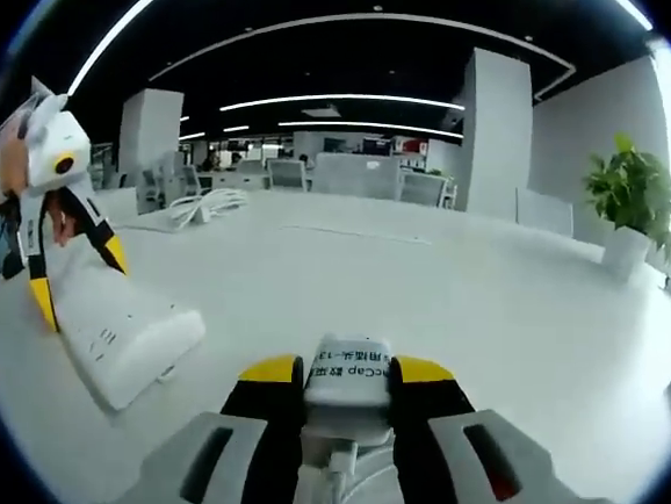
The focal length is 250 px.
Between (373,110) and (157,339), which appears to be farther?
(373,110)

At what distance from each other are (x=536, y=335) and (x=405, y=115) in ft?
18.652

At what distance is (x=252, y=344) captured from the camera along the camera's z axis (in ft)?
0.497

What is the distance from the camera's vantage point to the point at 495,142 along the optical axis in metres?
1.986

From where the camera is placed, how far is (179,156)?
10.795 ft

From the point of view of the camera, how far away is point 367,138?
16.525 feet

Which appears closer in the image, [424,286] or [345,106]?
[424,286]

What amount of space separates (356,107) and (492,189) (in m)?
3.807

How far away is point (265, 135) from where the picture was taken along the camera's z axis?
4936mm

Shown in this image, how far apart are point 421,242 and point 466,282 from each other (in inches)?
6.46

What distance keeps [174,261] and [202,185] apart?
128.48 inches

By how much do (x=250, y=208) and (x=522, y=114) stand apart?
285.5 centimetres

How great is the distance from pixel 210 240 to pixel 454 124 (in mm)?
5923

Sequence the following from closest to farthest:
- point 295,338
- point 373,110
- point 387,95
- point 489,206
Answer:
point 295,338 < point 489,206 < point 387,95 < point 373,110

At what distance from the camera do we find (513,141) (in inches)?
74.81

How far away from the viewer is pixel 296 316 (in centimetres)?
18.8

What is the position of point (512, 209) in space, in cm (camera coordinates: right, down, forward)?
(191.7, -47.1, 213.8)

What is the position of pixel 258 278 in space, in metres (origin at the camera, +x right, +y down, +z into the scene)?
(-0.081, 0.027, 0.247)

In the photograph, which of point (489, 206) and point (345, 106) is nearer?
point (489, 206)

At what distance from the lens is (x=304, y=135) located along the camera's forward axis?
16.642ft

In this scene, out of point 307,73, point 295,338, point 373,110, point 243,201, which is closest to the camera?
point 295,338

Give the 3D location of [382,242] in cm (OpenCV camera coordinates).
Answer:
(7.7, -1.6, 39.6)

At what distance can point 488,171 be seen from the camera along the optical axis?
2117mm
